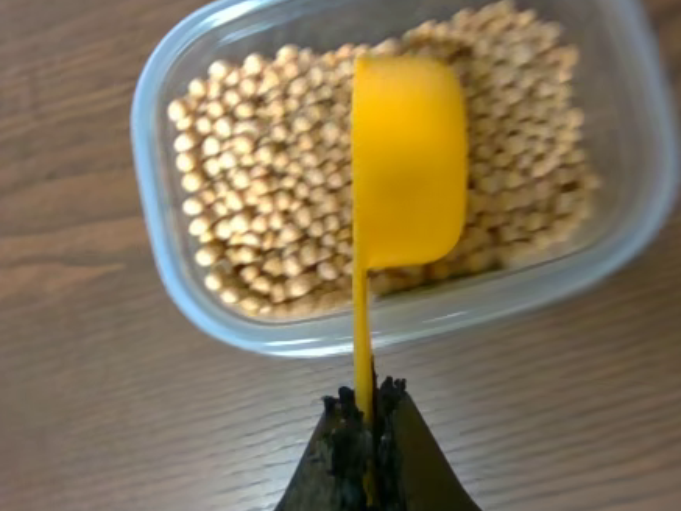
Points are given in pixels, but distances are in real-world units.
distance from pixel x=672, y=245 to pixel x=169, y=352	22.4 centimetres
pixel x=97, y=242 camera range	24.1 centimetres
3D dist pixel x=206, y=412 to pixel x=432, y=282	12.5 centimetres
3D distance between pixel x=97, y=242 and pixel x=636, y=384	24.7 centimetres
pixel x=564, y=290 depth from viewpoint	14.7 centimetres
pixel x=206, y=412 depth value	22.8 centimetres
